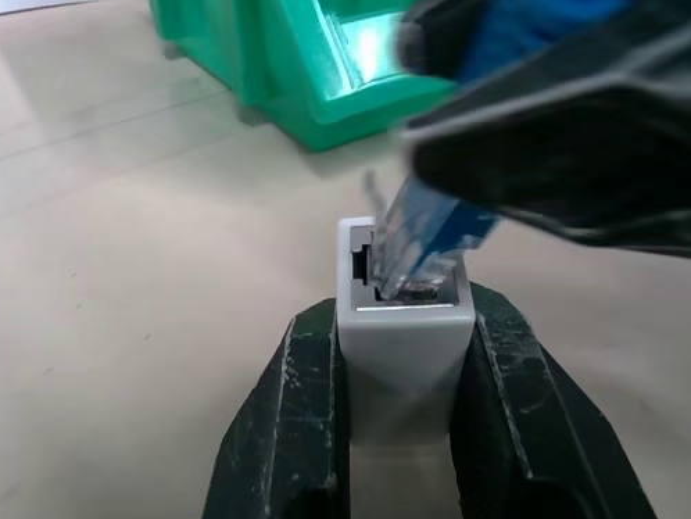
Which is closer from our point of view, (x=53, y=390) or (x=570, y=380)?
(x=570, y=380)

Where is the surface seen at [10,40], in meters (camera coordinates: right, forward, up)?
(-0.179, 0.292, 0.117)

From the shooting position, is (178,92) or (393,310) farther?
(178,92)

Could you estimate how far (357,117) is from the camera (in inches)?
6.89

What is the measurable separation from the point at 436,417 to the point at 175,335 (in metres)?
0.07

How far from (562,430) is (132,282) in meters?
0.11

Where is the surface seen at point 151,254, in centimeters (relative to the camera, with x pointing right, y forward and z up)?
(-5.3, 14.9, 0.1)

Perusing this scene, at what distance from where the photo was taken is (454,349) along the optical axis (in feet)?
0.24

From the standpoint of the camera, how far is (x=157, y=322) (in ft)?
0.41

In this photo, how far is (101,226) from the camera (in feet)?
0.53

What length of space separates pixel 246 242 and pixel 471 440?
0.10 metres

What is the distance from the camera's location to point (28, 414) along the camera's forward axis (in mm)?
107

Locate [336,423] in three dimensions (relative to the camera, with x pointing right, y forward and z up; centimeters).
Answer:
(-0.1, 6.3, -1.9)

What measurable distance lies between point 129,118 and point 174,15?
0.150ft

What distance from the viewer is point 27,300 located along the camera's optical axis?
0.441 ft

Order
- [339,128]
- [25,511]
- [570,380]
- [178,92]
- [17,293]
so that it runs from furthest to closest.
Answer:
[178,92] → [339,128] → [17,293] → [25,511] → [570,380]

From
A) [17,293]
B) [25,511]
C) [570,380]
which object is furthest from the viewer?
[17,293]

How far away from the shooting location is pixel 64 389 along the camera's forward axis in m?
0.11

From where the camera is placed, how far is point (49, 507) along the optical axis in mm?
91

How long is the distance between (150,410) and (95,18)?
0.29 meters

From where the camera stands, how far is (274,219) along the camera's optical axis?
0.16m

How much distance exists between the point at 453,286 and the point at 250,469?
0.112ft

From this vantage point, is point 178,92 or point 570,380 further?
point 178,92
